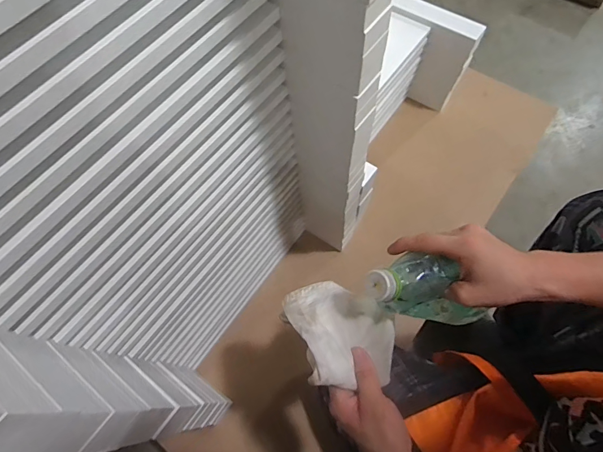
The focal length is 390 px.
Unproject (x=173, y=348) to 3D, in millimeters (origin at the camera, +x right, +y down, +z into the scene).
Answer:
(-211, 202, 635)

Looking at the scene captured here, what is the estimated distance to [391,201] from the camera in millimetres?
954

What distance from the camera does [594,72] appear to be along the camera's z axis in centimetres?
117.1

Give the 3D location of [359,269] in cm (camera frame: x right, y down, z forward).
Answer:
(12.3, 9.2, 82.2)

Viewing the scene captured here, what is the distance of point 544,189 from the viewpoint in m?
0.966

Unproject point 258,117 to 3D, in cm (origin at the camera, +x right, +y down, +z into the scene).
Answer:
(-5.1, -12.8, 45.4)

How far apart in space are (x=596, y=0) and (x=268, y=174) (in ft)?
4.514

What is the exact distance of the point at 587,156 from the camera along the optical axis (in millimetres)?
1051

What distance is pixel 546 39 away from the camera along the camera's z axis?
1208 mm

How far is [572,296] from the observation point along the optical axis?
1.173 feet

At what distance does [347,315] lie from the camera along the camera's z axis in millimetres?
412

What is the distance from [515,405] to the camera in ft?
1.603

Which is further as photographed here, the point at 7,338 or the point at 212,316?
the point at 212,316

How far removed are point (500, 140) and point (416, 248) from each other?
2.259 feet

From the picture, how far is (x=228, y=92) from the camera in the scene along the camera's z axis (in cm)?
39.4

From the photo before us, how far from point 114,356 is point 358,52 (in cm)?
43.5

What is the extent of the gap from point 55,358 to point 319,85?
0.369 m

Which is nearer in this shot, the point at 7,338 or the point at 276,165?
the point at 7,338

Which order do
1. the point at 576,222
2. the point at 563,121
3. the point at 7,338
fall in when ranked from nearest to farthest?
the point at 7,338, the point at 576,222, the point at 563,121

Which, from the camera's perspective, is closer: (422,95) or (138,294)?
(138,294)

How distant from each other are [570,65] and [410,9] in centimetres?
69.3

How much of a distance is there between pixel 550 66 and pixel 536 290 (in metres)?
1.104

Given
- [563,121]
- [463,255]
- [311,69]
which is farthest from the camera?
[563,121]
